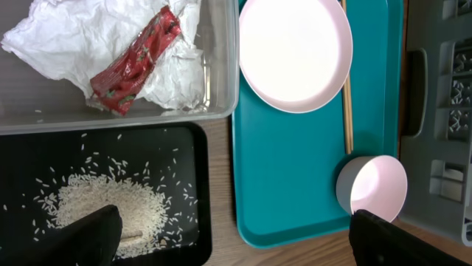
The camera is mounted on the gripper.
Query: Sideways adjustment for the teal tray @ (290, 158)?
Result: 8.4 cm right.
Query: quick check: the white bowl @ (371, 184) left or right of the tool tip
Result: Right.
Query: What's the approach-axis offset to the white bowl @ (371, 184) from the fingertips?
Result: 26.7 cm.
Query: Is the red wrapper @ (116, 84) still farther away than 10 cm along the line the tool tip is pointing?
Result: Yes.
Query: How far forward must the end effector still travel before its fingertips come level with the white plate @ (296, 37)?
Result: 31.1 cm.
